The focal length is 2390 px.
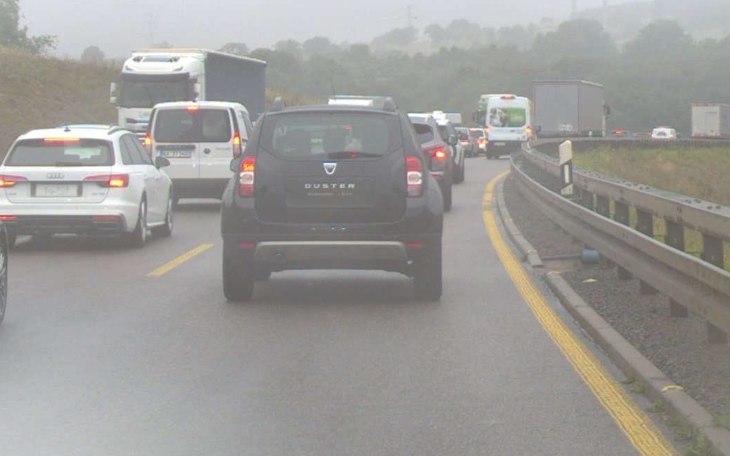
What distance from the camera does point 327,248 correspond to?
18618 mm

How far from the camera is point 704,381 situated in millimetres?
12703

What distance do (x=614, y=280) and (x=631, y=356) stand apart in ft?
20.3

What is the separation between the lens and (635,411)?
12158 millimetres

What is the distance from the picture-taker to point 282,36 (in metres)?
18.7

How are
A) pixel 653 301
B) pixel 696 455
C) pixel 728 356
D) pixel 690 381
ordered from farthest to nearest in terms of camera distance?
pixel 653 301, pixel 728 356, pixel 690 381, pixel 696 455

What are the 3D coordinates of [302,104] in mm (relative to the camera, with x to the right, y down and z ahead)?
(-488, -957, 18625)

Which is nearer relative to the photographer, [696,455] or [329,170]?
[696,455]

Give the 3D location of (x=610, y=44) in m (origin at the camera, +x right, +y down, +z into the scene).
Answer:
(2.51, -1.86, 24.40)

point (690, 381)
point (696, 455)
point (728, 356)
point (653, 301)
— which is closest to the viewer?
point (696, 455)

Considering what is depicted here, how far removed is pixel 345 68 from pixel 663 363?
536cm

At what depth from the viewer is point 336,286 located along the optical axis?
18.7m

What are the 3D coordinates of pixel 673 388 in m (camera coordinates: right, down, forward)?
(1.64, 0.84, 12.68)

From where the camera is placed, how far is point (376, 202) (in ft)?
60.9

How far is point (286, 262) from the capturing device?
1873cm

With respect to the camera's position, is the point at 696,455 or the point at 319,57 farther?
the point at 319,57

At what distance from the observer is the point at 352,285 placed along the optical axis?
18.6 m

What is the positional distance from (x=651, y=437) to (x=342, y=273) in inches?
301

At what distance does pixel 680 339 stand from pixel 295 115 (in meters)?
4.86

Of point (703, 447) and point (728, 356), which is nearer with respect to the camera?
point (703, 447)

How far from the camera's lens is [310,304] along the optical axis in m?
18.8

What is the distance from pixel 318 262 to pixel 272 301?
0.57 meters

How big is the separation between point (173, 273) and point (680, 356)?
373 inches
